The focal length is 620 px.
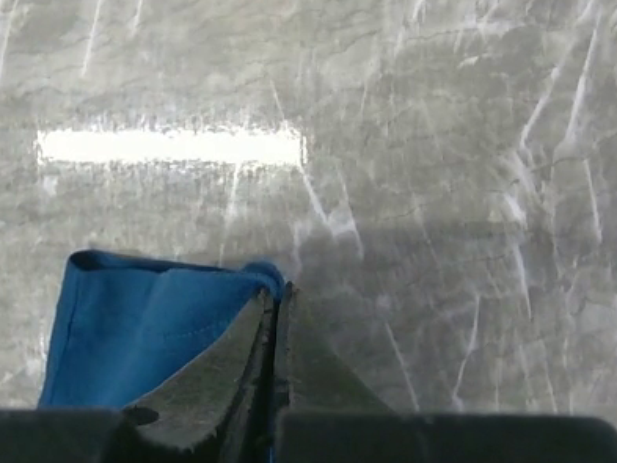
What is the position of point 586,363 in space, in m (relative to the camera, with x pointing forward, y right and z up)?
(0.201, 0.090, -0.043)

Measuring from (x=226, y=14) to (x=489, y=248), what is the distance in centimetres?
12.0

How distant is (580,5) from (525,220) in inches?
2.64

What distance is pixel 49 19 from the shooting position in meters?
0.23

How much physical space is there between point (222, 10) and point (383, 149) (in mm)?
75

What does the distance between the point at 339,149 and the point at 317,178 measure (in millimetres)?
13

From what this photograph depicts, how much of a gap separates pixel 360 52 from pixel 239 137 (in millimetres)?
52

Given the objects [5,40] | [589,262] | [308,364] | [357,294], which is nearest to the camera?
[308,364]

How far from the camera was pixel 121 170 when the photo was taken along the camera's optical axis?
0.24m

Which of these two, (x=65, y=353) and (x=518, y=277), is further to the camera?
(x=65, y=353)

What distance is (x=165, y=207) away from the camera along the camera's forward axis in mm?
234

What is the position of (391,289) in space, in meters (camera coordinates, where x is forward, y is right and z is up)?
(0.215, 0.029, -0.020)

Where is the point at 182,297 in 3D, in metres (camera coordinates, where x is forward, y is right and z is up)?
(0.244, -0.050, -0.026)

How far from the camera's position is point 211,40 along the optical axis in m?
0.22

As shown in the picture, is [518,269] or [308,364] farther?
[518,269]

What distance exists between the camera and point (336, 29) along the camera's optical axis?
8.08 inches

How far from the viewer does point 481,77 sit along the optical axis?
0.20 meters

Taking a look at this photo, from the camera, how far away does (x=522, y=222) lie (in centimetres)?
19.9

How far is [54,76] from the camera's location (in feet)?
0.78

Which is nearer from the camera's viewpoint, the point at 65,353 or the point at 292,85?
the point at 292,85

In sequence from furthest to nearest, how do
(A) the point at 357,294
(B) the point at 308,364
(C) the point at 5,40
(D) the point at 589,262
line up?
1. (C) the point at 5,40
2. (A) the point at 357,294
3. (D) the point at 589,262
4. (B) the point at 308,364

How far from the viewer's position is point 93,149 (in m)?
0.24
